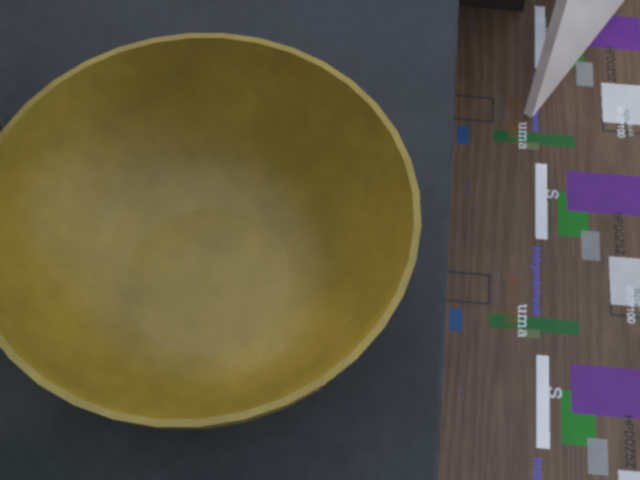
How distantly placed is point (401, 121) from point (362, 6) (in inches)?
3.13

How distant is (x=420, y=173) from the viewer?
1.674 feet

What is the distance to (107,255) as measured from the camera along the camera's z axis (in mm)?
480

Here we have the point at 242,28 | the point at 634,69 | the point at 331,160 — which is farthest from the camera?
the point at 634,69

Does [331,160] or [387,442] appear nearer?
[387,442]

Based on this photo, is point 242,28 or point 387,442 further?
point 242,28

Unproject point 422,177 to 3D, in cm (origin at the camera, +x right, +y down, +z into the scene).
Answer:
(5.1, -3.1, 50.9)

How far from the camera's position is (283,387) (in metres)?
0.425

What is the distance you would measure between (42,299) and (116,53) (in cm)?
11.5

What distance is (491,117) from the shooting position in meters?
1.526

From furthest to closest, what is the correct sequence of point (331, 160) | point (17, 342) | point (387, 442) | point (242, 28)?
point (242, 28), point (331, 160), point (387, 442), point (17, 342)

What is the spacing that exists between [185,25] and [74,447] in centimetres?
23.8

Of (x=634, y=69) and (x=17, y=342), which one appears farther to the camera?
(x=634, y=69)

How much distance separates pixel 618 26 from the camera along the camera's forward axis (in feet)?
5.287

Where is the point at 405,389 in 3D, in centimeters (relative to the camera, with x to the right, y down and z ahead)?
(3.8, 6.6, 45.5)

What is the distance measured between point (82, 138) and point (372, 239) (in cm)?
14.2

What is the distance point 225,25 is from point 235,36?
0.309 ft

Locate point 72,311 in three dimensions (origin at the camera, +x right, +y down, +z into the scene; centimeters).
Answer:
(-11.0, 3.2, 45.6)

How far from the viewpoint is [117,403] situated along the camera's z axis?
1.353ft

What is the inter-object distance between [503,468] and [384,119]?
0.910 metres

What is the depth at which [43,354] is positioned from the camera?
0.419m

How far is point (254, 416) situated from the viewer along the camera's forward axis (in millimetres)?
381

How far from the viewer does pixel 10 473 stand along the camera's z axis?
43.7 cm
